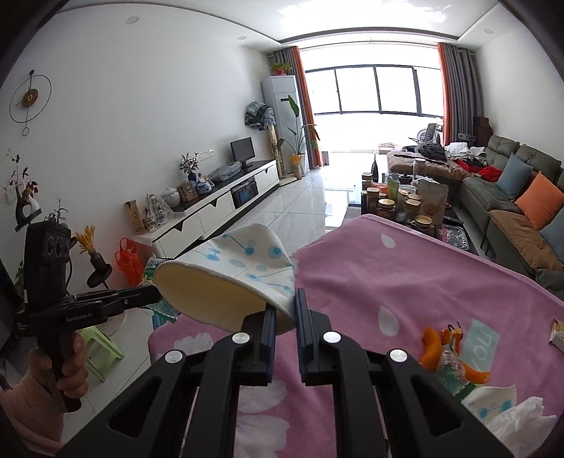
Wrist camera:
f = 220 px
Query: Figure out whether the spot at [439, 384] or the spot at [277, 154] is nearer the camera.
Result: The spot at [439, 384].
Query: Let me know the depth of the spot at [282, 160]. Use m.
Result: 3.063 metres.
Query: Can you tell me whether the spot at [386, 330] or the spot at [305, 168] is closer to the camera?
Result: The spot at [386, 330].
